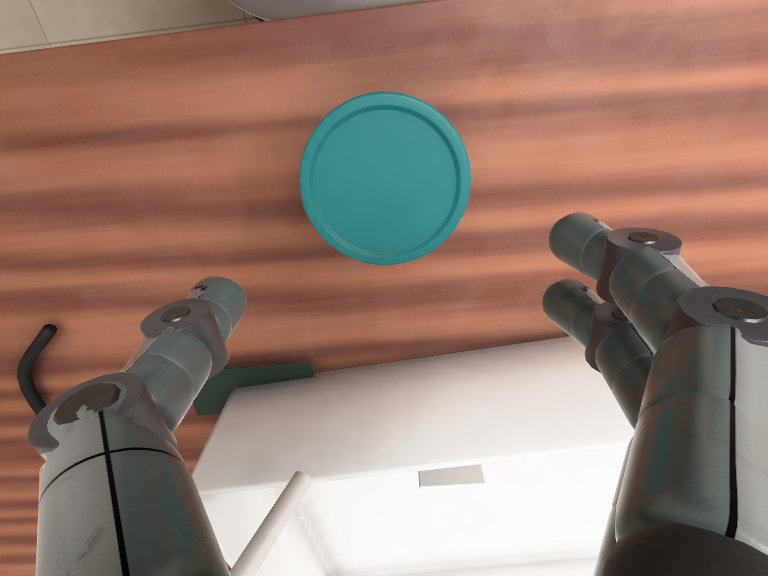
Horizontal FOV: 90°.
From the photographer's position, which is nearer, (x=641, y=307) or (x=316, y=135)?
(x=641, y=307)

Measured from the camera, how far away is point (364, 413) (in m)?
0.292

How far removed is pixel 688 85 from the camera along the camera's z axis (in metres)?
0.235

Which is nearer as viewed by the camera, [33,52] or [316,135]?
[316,135]

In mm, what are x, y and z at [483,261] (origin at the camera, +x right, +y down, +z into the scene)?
(77, -20, 294)

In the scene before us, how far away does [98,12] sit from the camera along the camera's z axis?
0.825 metres

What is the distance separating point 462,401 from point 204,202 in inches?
9.33

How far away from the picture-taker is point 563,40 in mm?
224

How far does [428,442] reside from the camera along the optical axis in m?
0.258

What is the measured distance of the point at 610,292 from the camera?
9.5 cm

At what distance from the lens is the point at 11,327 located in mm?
328

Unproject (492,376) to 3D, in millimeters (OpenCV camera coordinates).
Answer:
(85, 69, 300)

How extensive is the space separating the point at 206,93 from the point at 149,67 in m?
0.035

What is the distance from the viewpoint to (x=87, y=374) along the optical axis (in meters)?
0.353

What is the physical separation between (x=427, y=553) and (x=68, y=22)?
1.234 m

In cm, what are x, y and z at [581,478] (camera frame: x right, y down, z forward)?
(21.4, 20.6, 41.3)

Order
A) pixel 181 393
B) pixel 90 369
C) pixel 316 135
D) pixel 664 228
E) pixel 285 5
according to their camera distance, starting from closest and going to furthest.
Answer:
pixel 181 393, pixel 316 135, pixel 664 228, pixel 90 369, pixel 285 5

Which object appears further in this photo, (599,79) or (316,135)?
(599,79)

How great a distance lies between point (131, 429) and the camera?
70 mm

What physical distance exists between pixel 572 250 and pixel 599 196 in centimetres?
19.5

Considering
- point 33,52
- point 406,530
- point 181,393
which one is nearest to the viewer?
point 181,393

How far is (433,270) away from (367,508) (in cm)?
31.1

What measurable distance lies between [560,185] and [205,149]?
0.243 meters
